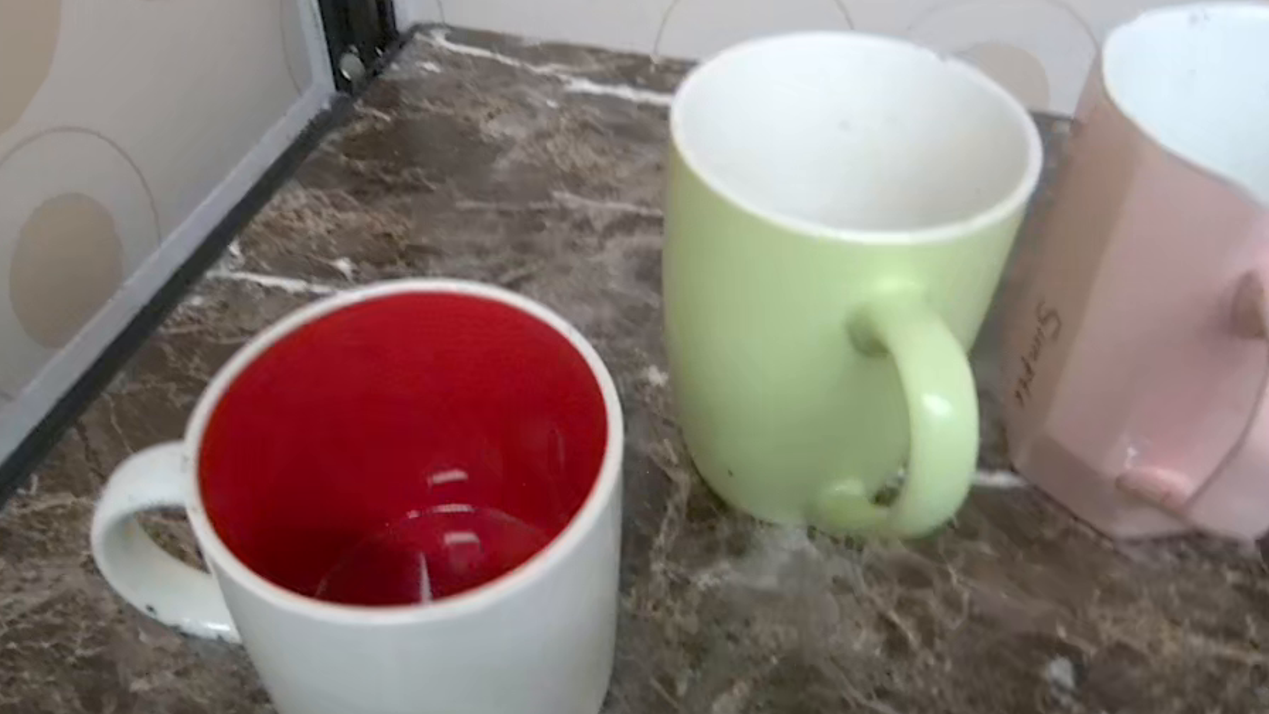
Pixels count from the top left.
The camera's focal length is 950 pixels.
the green mug at x=851, y=153 span across (inches) ... 2.8
the handle at x=172, y=590 camera distance (inches) ... 8.7
